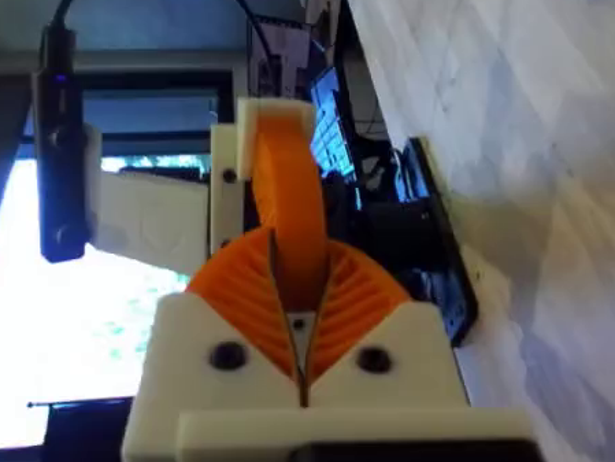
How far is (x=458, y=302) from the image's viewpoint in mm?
405

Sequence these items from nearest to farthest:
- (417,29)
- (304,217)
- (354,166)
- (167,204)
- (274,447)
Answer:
1. (274,447)
2. (304,217)
3. (167,204)
4. (417,29)
5. (354,166)

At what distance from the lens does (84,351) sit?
108.12 inches

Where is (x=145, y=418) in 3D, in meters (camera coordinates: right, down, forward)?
(-0.038, 0.044, 0.117)

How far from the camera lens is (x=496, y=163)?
349 millimetres

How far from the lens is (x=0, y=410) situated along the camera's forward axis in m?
2.523

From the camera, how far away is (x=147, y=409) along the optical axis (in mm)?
120

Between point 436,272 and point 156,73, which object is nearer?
point 436,272

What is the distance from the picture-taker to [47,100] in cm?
29.8

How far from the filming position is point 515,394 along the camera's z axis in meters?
0.339

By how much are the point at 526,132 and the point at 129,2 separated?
3647 mm

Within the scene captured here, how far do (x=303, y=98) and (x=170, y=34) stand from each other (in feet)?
6.734

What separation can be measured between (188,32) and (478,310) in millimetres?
3659

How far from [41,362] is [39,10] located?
2254mm

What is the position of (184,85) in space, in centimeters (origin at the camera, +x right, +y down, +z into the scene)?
(-93.2, -109.9, 374.0)

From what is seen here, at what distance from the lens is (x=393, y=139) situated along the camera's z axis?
22.83 inches

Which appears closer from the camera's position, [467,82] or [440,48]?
[467,82]

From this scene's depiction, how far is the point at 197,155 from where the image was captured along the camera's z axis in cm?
367.4

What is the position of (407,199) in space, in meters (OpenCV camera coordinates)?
(0.100, -0.032, 0.507)

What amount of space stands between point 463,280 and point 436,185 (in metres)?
0.100

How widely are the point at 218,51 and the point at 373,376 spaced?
12.828ft

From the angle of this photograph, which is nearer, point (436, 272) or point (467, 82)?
point (467, 82)

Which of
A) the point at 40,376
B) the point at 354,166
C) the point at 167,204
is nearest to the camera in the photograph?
the point at 167,204
